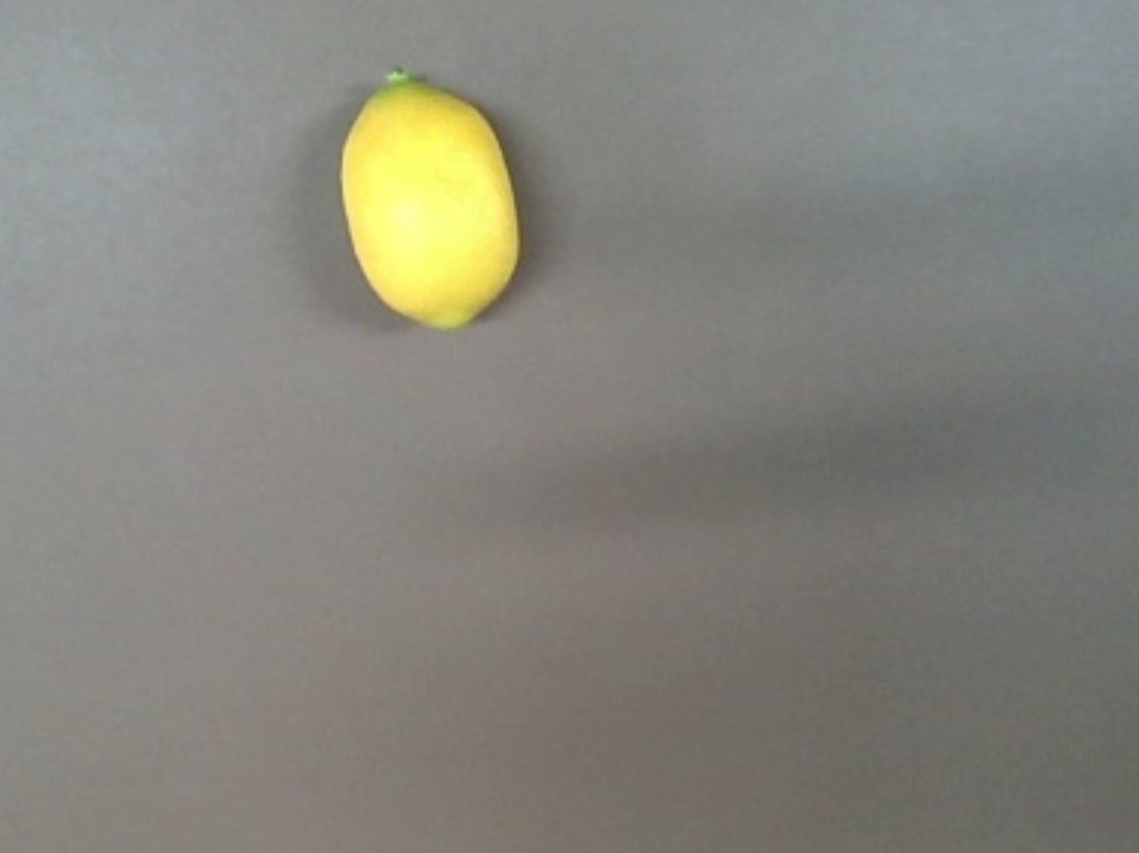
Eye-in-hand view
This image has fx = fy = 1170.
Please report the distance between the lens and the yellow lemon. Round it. That's 0.41 m.
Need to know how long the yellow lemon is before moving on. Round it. My estimate is 0.10 m.
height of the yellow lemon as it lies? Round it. I'd say 0.05 m.
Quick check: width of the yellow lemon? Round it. Looks like 0.06 m.
